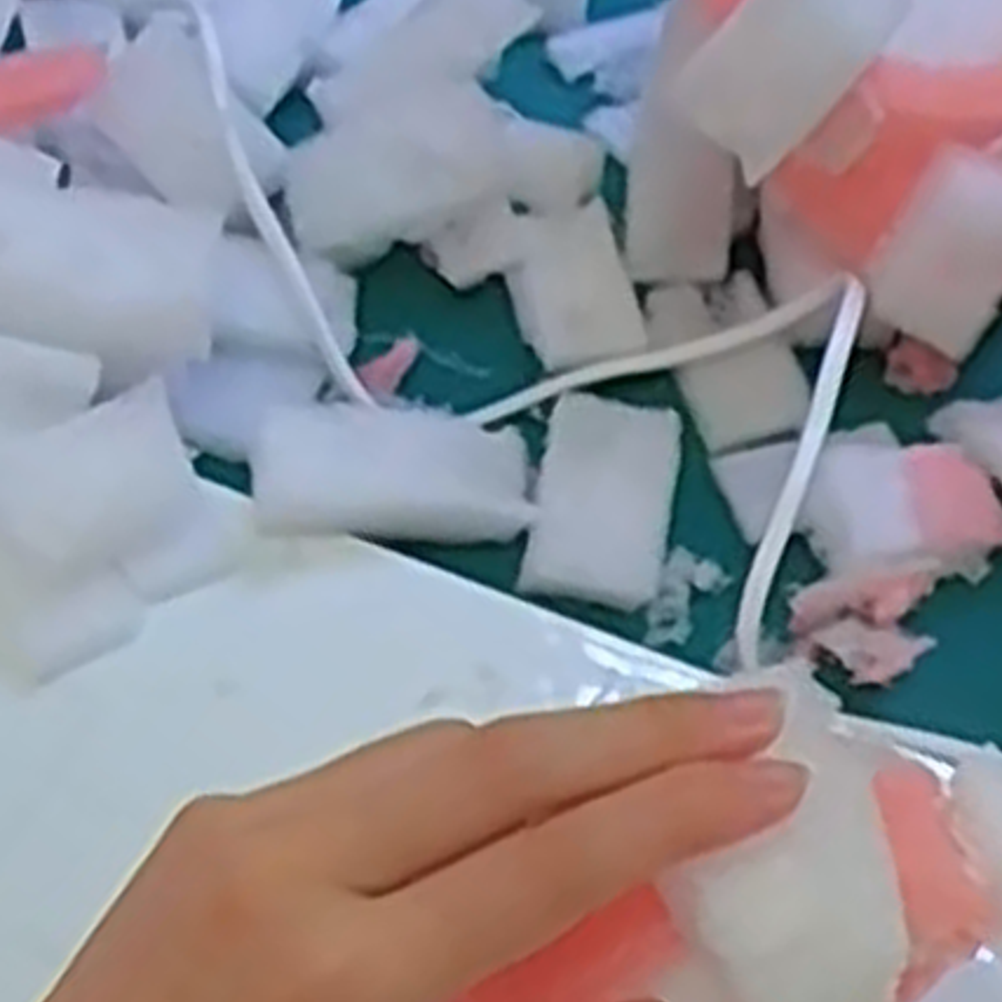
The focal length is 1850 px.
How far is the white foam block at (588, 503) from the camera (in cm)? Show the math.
Opposite edges: (617, 400), (580, 602)
Actual span ≈ 5.1 cm
Span in pixels = sqrt((617 - 580)^2 + (602 - 400)^2) = 205 px
Depth = focal length * actual span / span in pixels = 1850 * 5.1 / 205 = 46.0 cm
